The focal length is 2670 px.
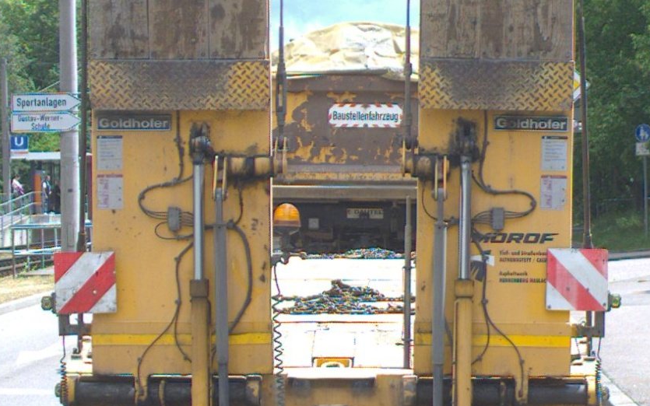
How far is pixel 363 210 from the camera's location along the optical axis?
23.7 meters

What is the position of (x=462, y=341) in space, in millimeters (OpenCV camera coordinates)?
(613, 614, 11845)

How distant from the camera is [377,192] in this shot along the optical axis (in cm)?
2291

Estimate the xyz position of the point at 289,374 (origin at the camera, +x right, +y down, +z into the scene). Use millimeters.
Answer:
(-164, 776, 12124)

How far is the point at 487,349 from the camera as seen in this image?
11777 mm

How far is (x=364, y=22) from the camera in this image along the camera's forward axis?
23415mm

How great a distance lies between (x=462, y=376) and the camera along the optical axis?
12.0 m

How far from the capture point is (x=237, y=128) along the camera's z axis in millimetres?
12079

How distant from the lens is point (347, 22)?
77.0 feet

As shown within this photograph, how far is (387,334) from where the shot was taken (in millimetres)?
13120

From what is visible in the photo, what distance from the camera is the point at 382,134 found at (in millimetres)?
23107
